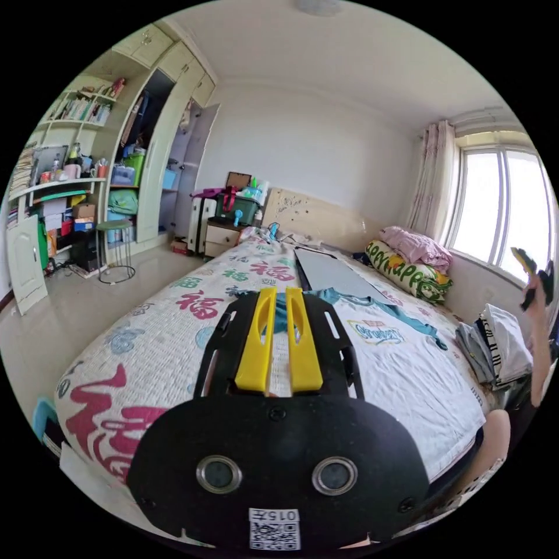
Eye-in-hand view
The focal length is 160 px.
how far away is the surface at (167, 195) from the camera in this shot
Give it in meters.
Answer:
approx. 2.884 meters
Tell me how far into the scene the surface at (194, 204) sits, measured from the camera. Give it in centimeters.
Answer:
approx. 245.6 centimeters
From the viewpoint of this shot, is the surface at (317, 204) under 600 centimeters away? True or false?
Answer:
true
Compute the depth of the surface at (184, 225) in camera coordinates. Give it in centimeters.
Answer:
approx. 312.6 centimeters
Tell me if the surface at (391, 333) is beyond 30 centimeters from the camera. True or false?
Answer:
true
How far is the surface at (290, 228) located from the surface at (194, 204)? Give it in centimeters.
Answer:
approx. 185.5 centimeters
